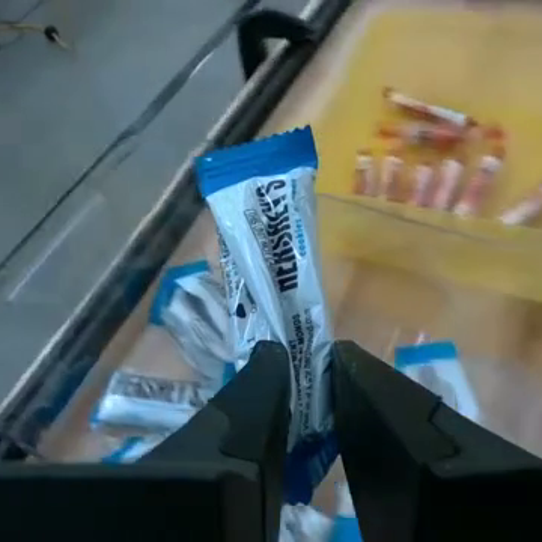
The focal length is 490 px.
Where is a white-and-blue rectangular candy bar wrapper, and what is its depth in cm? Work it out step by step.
Pixel: (256, 175)
Endpoints: (251, 144), (325, 439)
Apparent size = √((325 - 251)² + (439 - 144)²) = 304 px
True size ≈ 7.3 cm
Depth = focal length × true size / apparent size = 490 × 7.3 / 304 = 11.8 cm
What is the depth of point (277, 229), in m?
0.116
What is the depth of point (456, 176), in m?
0.330
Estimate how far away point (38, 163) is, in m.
1.849
